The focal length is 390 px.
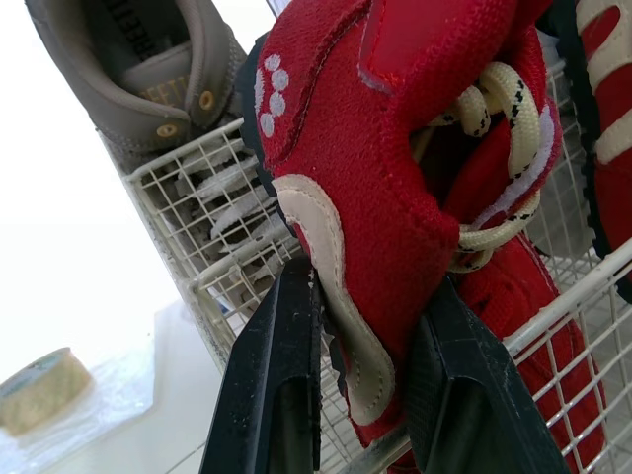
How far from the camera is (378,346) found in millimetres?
73

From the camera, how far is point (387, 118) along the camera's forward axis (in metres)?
0.061

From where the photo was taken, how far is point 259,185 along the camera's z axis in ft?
0.682

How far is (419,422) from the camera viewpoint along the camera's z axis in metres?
0.069

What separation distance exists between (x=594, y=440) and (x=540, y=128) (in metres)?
0.110

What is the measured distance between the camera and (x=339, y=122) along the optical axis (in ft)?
0.225

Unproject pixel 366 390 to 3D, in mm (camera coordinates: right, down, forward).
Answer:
(10, 31, 79)

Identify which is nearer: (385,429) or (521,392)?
(521,392)

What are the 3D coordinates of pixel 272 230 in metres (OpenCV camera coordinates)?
(-0.025, -0.003, 0.210)

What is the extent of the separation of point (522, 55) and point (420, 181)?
2.8 centimetres

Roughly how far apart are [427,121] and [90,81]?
16.1 cm

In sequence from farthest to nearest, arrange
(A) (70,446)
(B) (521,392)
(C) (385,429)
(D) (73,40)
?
(A) (70,446) → (D) (73,40) → (C) (385,429) → (B) (521,392)

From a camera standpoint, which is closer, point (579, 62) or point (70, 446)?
point (579, 62)

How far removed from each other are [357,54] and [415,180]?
2.3 centimetres

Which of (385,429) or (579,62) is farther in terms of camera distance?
(579,62)

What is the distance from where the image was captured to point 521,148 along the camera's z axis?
6.5 centimetres

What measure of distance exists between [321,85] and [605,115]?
0.145 m

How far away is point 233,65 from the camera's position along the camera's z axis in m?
0.184

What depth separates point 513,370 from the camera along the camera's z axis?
0.062 m

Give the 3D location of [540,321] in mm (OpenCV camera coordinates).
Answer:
(48, 18, 84)

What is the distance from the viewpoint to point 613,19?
144 mm

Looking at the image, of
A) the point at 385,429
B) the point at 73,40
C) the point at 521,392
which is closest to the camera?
the point at 521,392

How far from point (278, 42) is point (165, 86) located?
0.122 m
